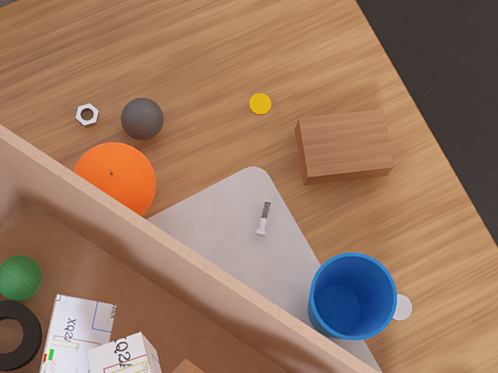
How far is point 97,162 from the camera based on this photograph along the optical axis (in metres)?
0.832

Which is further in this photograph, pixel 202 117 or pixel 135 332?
pixel 202 117

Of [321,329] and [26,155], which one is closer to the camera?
[26,155]

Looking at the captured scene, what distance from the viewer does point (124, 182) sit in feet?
2.717

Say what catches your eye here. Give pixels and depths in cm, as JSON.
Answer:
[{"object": "cup", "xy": [352, 298], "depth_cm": 88.2}, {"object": "ball", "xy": [19, 277], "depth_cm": 82.5}]

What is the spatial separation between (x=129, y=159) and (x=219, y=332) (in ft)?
0.574

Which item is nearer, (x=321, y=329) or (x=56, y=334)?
(x=56, y=334)

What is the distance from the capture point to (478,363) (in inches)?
34.69

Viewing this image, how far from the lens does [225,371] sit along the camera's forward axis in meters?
0.857

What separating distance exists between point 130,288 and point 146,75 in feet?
0.680

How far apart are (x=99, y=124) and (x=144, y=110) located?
0.059 m

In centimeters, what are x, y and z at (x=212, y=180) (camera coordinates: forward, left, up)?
(90.5, 3.4, 0.5)

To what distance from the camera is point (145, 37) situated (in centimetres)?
93.6

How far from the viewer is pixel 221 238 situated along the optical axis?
891 millimetres

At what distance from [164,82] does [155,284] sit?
19.7 centimetres

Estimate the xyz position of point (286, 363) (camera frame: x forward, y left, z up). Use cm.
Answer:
(81.6, -3.2, -15.0)

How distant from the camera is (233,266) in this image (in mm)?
885

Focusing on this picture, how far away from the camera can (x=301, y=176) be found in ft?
2.994
